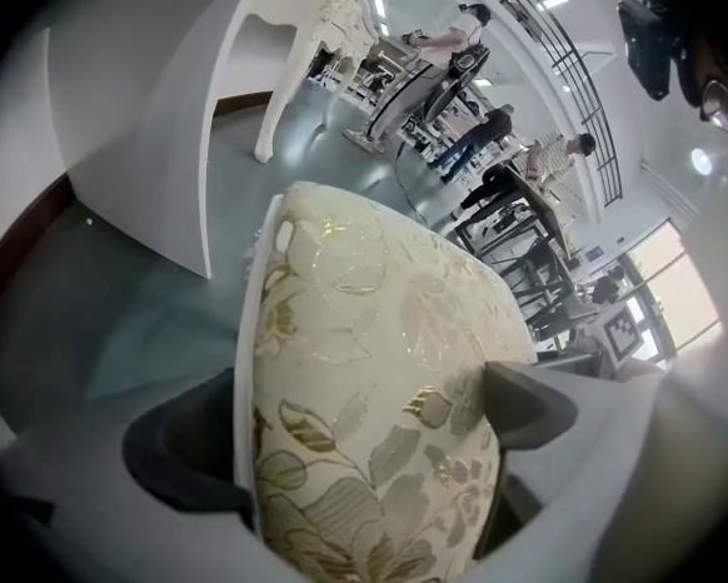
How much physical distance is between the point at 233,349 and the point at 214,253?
0.27 meters

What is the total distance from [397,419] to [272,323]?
0.06 m

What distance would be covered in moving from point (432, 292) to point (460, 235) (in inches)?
74.79

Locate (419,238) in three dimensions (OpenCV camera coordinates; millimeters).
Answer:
(36, -35, 117)

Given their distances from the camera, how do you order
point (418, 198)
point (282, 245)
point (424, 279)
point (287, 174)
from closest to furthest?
point (282, 245)
point (424, 279)
point (287, 174)
point (418, 198)

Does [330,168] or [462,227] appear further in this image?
[462,227]

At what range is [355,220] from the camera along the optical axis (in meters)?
0.10

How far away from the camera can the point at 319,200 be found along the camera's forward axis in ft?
0.32

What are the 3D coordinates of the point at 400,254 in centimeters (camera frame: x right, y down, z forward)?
(2.1, -2.1, 10.3)

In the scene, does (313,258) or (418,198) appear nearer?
(313,258)

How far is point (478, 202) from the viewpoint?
1.93 m

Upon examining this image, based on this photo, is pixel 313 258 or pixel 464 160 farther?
pixel 464 160

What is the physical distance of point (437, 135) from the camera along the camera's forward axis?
108.86 inches

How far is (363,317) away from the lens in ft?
0.25

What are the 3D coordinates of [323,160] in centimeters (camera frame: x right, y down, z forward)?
(-24.7, -76.9, 95.9)

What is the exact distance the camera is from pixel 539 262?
152.8cm

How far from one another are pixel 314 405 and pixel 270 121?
3.051 ft

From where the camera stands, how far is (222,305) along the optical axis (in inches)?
15.80

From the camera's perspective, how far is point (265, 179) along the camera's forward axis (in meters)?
0.65

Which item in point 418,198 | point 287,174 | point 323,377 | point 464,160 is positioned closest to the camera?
point 323,377

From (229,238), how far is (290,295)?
0.57 metres

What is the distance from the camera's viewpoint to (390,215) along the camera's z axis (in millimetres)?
113

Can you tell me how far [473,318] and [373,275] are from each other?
7.8 cm
